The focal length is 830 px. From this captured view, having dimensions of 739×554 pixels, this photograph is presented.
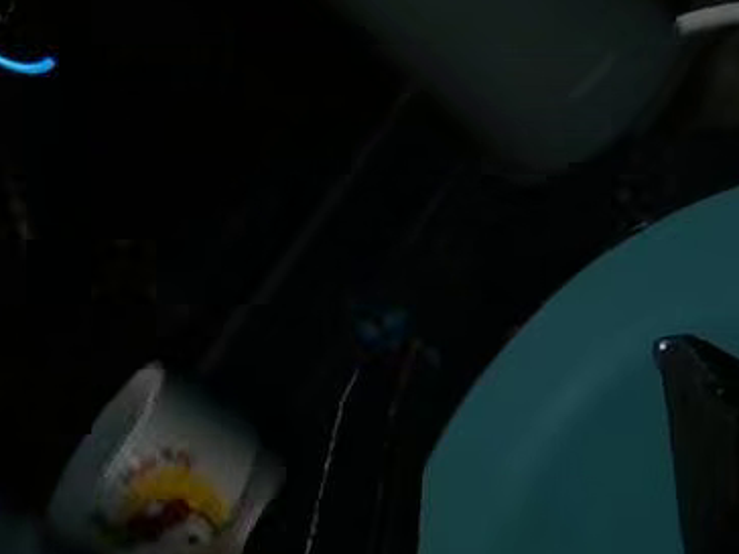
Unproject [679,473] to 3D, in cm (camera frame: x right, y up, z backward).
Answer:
(3.6, -2.3, -9.5)

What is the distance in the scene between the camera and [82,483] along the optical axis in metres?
0.402

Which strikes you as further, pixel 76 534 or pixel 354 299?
pixel 354 299

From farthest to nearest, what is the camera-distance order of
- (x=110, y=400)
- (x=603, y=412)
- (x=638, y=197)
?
(x=110, y=400), (x=638, y=197), (x=603, y=412)

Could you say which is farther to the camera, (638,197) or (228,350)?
(228,350)

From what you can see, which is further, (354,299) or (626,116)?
(354,299)

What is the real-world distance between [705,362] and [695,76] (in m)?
0.364

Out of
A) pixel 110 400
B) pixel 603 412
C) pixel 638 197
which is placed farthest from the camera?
pixel 110 400

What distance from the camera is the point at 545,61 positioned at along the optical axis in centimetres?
36.7

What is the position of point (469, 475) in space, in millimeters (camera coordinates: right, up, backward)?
(33, -66, -276)

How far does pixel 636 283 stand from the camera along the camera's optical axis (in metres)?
0.266

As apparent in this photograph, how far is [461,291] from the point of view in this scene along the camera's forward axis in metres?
0.407

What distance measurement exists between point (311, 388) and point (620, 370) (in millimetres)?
252

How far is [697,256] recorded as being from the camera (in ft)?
0.826

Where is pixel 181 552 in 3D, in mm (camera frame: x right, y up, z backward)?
(-86, -128, -399)

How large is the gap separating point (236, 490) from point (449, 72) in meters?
0.220

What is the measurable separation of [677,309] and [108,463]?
0.262m

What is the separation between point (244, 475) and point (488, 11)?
9.58 inches

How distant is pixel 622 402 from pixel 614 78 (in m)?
0.181

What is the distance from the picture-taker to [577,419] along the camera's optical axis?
26.6 cm

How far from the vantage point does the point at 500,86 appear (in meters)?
0.375

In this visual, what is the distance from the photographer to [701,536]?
85 mm

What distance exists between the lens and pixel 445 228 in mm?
468
